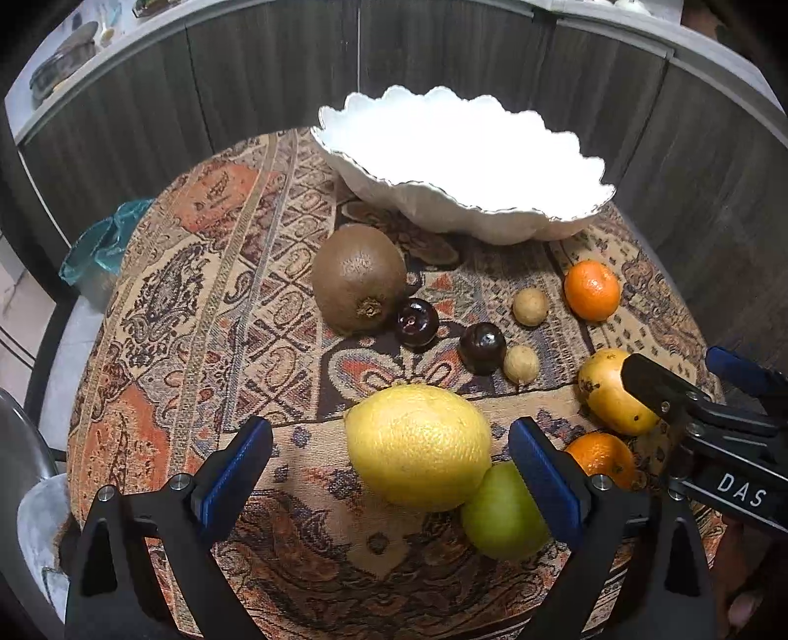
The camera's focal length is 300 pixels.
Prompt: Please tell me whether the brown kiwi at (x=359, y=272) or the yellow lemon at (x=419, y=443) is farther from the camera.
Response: The farther one is the brown kiwi.

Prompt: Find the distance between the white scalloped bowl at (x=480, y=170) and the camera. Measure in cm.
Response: I'd estimate 28.8cm.

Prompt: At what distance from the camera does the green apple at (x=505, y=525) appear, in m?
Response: I'd say 0.095m.

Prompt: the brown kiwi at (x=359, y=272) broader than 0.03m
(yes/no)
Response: Yes.

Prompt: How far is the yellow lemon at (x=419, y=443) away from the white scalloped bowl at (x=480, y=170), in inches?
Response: 11.8in or so.

